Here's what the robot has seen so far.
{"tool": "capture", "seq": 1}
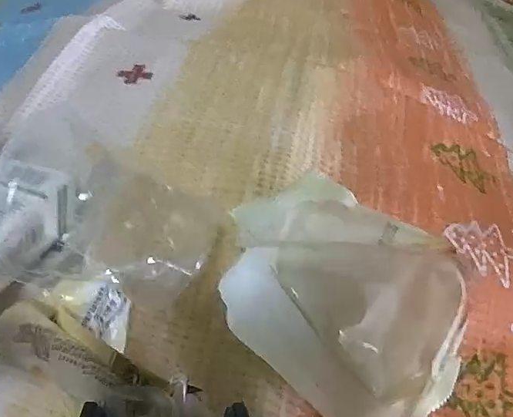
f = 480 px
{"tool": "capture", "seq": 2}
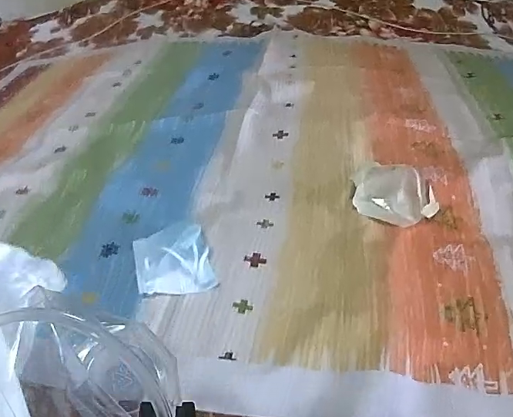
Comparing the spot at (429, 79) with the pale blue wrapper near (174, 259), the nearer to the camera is the pale blue wrapper near (174, 259).
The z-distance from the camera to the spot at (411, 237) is 0.446 m.
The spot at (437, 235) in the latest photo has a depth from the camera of 0.451 m.
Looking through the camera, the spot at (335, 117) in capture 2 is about 0.649 m away.
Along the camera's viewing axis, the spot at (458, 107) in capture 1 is 0.305 m out.
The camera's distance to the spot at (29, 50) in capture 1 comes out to 0.284 m.
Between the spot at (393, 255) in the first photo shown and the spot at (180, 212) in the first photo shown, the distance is 0.086 m.
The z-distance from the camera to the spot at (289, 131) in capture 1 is 0.237 m.
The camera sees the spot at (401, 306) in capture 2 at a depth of 0.368 m.
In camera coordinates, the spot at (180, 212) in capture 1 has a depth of 0.191 m.
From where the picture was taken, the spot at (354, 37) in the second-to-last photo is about 0.347 m away.
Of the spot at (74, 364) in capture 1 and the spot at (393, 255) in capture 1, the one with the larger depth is the spot at (393, 255) in capture 1.
